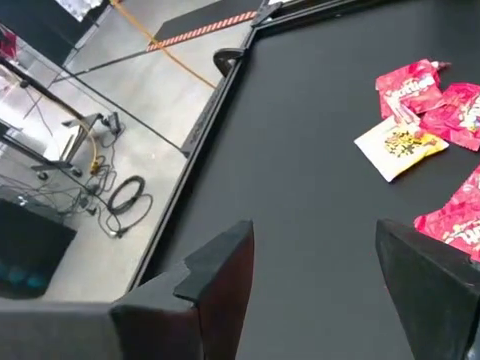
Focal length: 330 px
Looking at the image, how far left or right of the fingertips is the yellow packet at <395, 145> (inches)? 4.5 in right
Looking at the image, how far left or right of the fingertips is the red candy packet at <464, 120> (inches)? 7.2 in right
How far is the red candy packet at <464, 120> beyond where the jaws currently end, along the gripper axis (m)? roughly 0.257 m
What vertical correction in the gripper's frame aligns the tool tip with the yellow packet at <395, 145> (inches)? 1.2 in down
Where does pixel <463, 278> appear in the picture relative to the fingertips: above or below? below
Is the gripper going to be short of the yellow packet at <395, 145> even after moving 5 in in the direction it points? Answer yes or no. yes
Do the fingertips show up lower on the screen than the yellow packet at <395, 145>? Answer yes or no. yes
